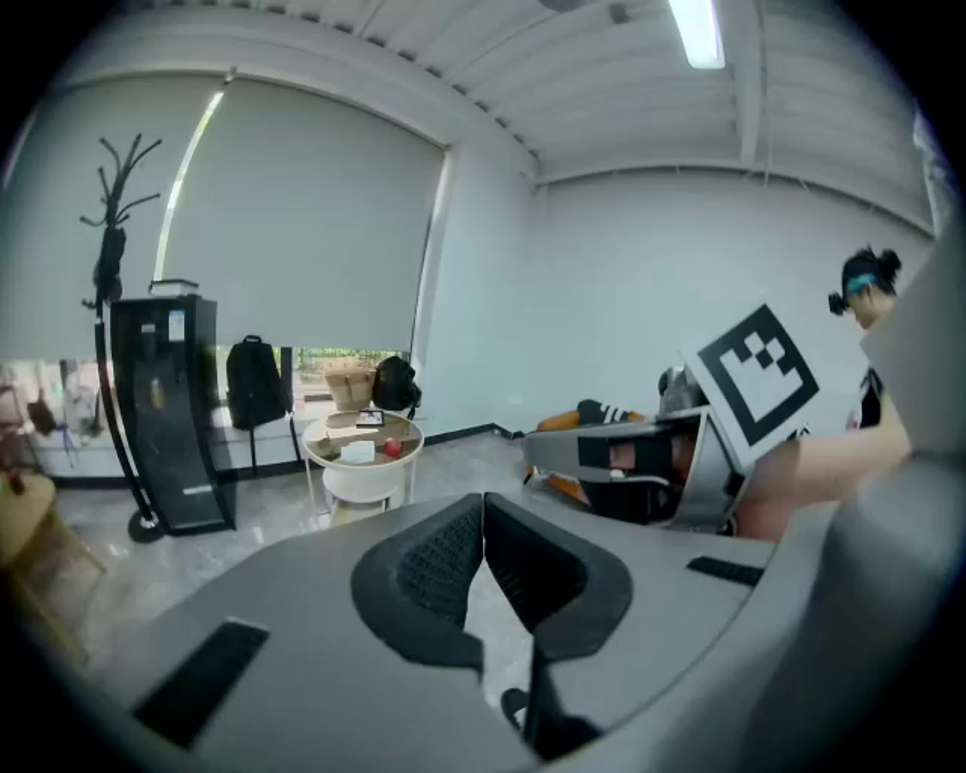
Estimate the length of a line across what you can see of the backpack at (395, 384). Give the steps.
True size ≈ 35.4 cm
Opposite edges: (376, 377), (420, 394)
Apparent size = √((420 − 376)² + (394 − 377)²) = 47 px
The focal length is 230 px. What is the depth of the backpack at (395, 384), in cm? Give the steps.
Depth = focal length × true size ÷ apparent size = 230 × 35.4 ÷ 47 = 173.2 cm
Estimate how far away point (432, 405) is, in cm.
199.4
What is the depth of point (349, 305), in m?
1.489
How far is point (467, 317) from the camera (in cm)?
200.5
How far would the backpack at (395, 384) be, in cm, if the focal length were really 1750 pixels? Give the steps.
Depth = focal length × true size ÷ apparent size = 1750 × 35.4 ÷ 47 = 1318.1 cm
